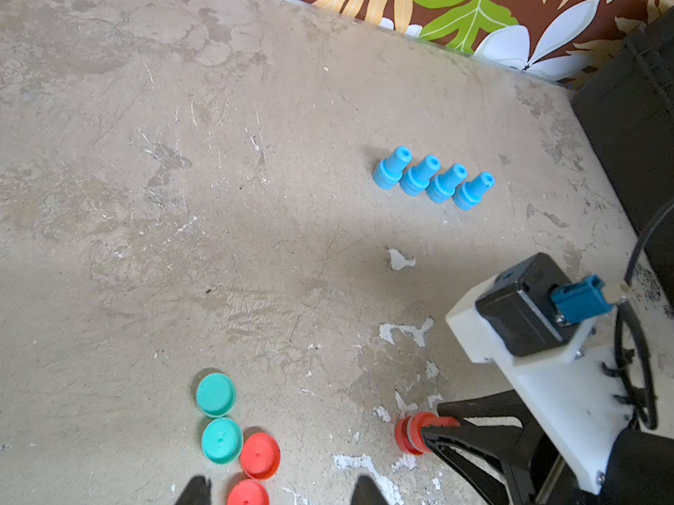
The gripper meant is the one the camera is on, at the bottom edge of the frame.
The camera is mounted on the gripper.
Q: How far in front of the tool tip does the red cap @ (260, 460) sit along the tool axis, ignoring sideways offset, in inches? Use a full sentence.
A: Looking down the gripper's axis, the fingertips are behind the red cap @ (260, 460) by 4 inches.
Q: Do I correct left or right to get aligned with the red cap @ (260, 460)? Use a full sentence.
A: With respect to the fingers, the red cap @ (260, 460) is located on the left.
